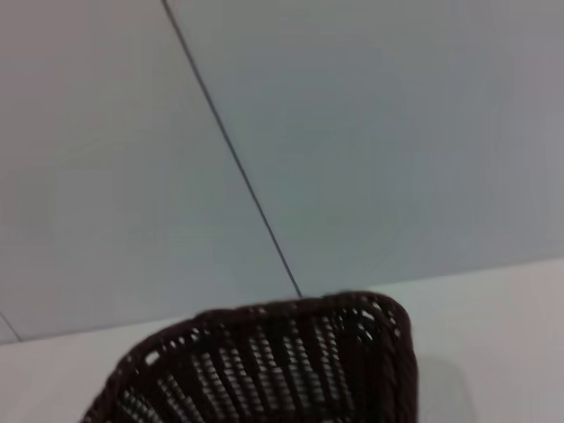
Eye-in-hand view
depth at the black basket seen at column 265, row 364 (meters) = 0.444
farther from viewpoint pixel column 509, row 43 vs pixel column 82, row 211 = pixel column 82, row 211
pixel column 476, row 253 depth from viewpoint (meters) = 0.507
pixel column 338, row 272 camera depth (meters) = 0.544
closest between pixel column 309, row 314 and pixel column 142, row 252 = pixel column 309, row 314
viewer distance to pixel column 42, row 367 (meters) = 0.664
